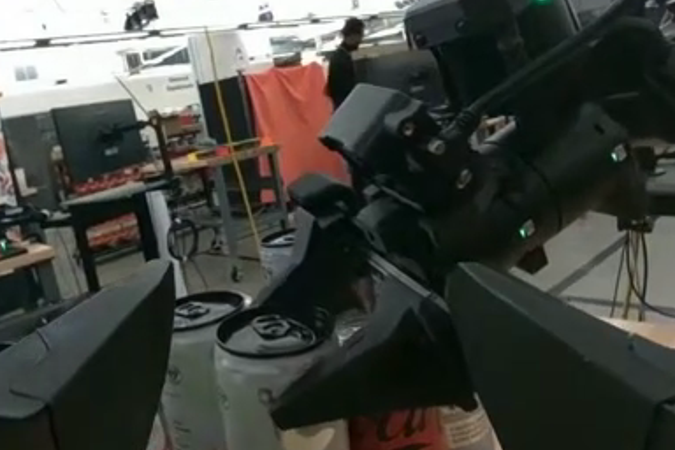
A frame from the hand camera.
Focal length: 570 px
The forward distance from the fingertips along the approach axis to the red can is 13cm.
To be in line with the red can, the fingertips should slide 6cm right.
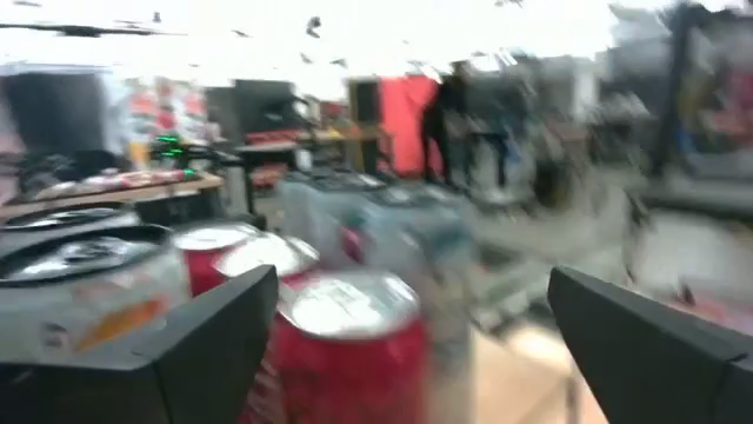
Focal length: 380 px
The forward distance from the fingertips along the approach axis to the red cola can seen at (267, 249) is 10cm.
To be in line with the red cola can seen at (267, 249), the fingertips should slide 7cm left.
